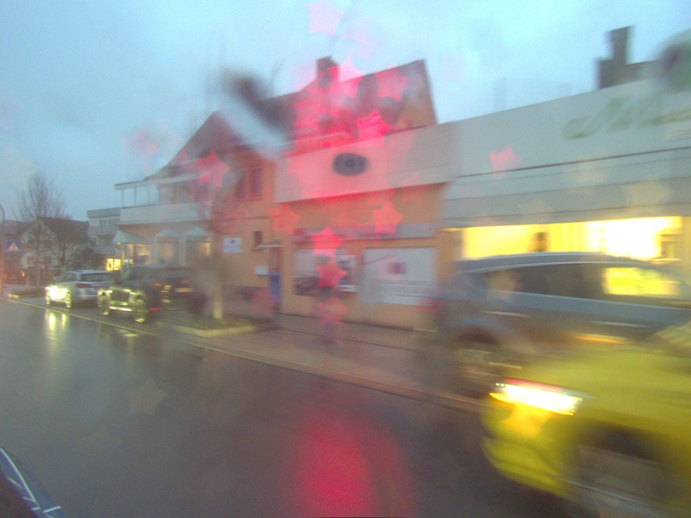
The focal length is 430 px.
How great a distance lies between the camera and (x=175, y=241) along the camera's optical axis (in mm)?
23316

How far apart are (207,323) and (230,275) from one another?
34.8ft

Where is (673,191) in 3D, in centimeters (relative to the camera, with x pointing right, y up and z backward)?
(519, 104, -666)

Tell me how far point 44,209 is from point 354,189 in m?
20.6

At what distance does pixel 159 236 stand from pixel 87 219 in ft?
177

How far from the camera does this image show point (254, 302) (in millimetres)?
20249

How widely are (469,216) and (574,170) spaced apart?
82.7 inches

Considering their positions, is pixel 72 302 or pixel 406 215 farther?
pixel 72 302

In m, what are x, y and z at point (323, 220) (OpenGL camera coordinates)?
(-0.69, 1.16, -13.40)

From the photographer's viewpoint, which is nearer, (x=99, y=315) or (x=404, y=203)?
(x=404, y=203)

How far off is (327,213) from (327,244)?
37.2 inches

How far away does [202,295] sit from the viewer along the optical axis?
12630 millimetres

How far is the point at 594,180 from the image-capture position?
296 inches

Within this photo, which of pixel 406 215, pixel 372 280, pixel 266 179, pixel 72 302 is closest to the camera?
pixel 406 215

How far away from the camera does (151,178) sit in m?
28.6

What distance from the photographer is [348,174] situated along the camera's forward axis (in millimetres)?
12183

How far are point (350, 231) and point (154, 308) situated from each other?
19.1ft

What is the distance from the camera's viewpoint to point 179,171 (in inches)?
955

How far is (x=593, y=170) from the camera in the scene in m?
7.69

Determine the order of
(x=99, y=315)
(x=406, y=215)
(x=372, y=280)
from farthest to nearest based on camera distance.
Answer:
1. (x=99, y=315)
2. (x=372, y=280)
3. (x=406, y=215)

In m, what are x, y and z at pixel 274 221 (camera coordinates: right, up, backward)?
(-3.26, 1.69, -19.88)

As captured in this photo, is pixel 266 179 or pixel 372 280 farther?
pixel 266 179

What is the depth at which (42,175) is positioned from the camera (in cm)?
2477
